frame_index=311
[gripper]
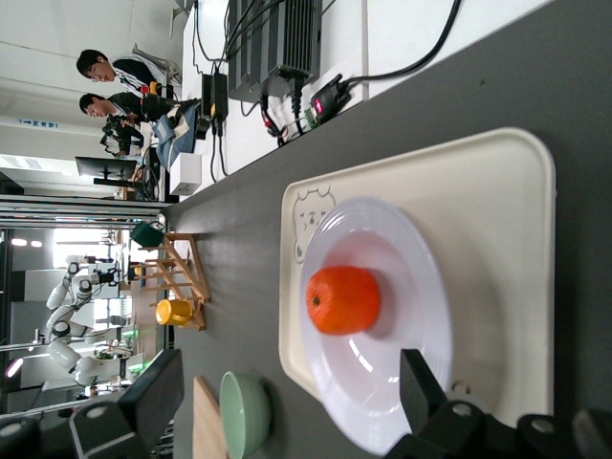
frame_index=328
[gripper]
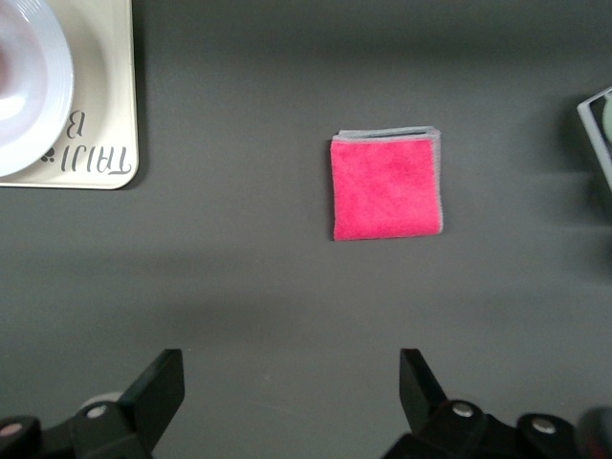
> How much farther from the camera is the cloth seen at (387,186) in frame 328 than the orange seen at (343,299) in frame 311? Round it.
8cm
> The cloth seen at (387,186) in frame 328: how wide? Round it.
12cm
